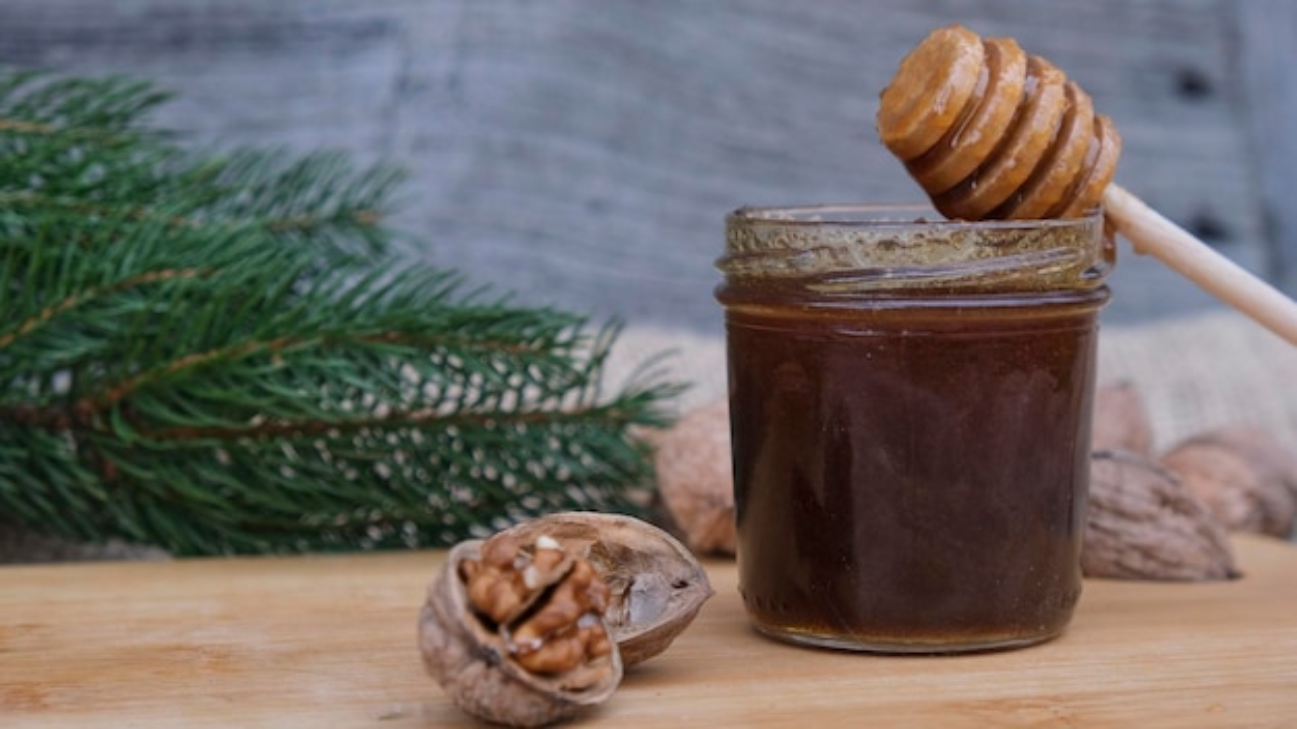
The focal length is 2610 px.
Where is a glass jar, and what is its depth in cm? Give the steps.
Position in the image: (912, 423)
Edges: (908, 208), (912, 651)
Size in the image = sqrt((912 - 908)^2 + (651 - 208)^2) = 443 px
Real size ≈ 7.9 cm
Depth = focal length * real size / size in the image = 2610 * 7.9 / 443 = 46.5 cm
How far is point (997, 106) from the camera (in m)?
0.46
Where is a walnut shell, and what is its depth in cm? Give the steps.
Position in the image: (632, 576)
Edges: (560, 512), (686, 626)
Size in the image = sqrt((686 - 560)^2 + (626 - 512)^2) = 170 px
Real size ≈ 3.0 cm
Depth = focal length * real size / size in the image = 2610 * 3.0 / 170 = 46.1 cm
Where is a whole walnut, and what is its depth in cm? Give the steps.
Position in the image: (1148, 525)
Edges: (1090, 485), (1233, 576)
Size in the image = sqrt((1233 - 1090)^2 + (576 - 485)^2) = 169 px
Real size ≈ 3.5 cm
Depth = focal length * real size / size in the image = 2610 * 3.5 / 169 = 54.1 cm
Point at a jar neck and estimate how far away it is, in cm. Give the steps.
Position in the image: (908, 255)
Edges: (726, 251), (1111, 255)
Size in the image = sqrt((1111 - 726)^2 + (255 - 251)^2) = 385 px
Real size ≈ 6.8 cm
Depth = focal length * real size / size in the image = 2610 * 6.8 / 385 = 46.1 cm
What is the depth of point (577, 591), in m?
0.42
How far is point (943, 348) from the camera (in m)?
0.46
